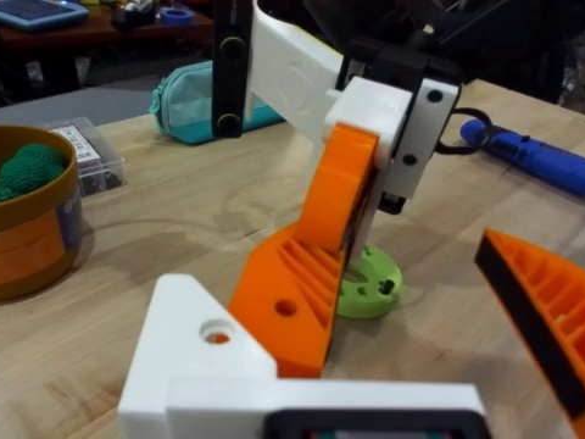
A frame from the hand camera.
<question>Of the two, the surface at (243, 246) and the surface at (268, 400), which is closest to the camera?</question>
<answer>surface at (268, 400)</answer>
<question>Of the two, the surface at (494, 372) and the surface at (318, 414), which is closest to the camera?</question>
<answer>surface at (318, 414)</answer>
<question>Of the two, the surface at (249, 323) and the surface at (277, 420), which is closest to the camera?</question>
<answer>surface at (277, 420)</answer>
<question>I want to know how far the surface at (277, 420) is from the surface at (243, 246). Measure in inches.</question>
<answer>14.5</answer>
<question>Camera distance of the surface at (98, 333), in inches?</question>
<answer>12.9</answer>
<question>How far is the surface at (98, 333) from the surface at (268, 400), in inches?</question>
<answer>12.0</answer>
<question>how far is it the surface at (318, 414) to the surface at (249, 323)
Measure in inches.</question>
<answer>1.4</answer>
